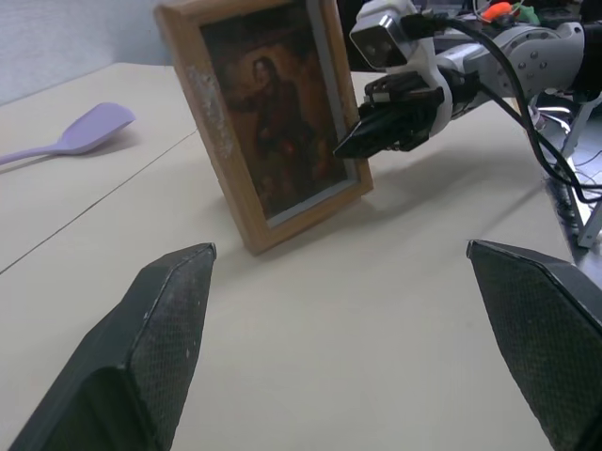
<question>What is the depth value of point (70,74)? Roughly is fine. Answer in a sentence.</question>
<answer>Point (70,74) appears at a camera distance of 757 millimetres.</answer>
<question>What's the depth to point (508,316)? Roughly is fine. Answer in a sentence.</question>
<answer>The z-distance from the camera to point (508,316) is 82 millimetres.</answer>
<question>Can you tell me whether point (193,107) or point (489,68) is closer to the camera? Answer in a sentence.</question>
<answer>Of point (193,107) and point (489,68), the shallower in depth is point (193,107).</answer>
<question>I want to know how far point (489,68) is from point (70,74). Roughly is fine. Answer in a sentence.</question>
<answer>The vector from point (489,68) to point (70,74) has a length of 802 millimetres.</answer>
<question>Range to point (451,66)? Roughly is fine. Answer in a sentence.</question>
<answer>The depth of point (451,66) is 291 millimetres.</answer>
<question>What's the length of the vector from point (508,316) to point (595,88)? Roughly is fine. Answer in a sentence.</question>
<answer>The 3D distance between point (508,316) and point (595,88) comes to 336 millimetres.</answer>
